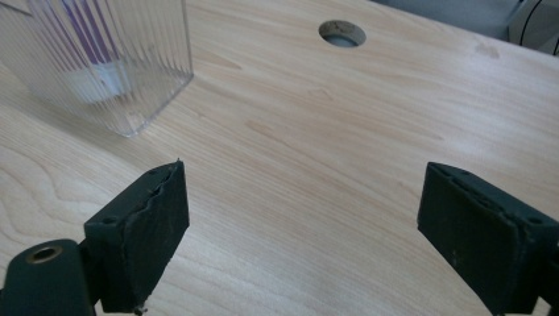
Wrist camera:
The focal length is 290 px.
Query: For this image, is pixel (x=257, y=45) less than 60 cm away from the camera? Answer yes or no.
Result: yes
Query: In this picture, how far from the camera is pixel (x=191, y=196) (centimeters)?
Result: Around 17.9 cm.
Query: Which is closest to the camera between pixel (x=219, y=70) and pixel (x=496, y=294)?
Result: Pixel (x=496, y=294) is closer to the camera.
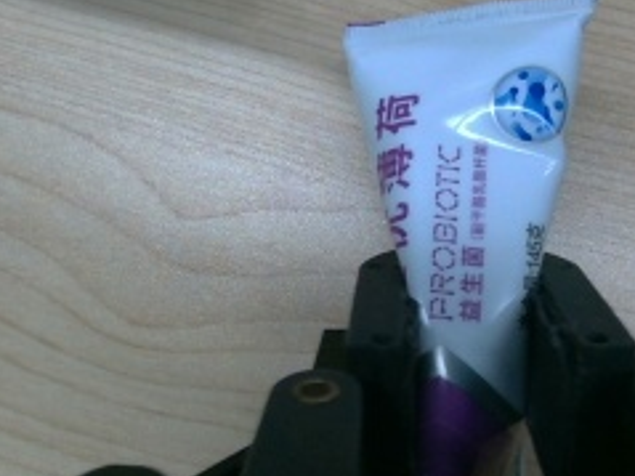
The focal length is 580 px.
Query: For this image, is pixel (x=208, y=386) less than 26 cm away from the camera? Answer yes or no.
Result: yes
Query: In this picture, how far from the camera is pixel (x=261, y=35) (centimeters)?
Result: Around 13.4 cm.
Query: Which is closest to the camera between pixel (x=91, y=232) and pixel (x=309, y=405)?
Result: Pixel (x=309, y=405) is closer to the camera.
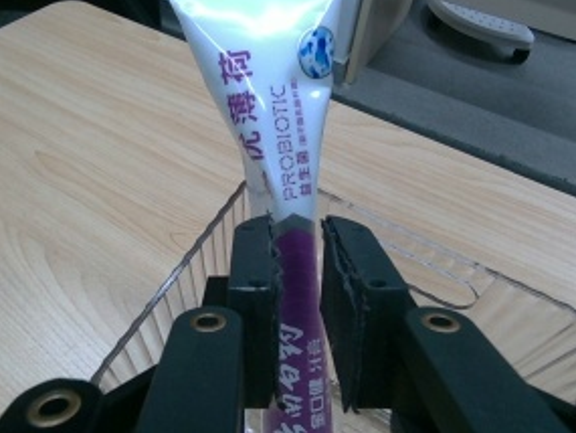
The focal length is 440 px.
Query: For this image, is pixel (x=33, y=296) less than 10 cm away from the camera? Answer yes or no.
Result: no
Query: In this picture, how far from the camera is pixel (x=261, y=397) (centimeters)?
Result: Around 8.0 cm.
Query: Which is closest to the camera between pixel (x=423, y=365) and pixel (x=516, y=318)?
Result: Pixel (x=423, y=365) is closer to the camera.
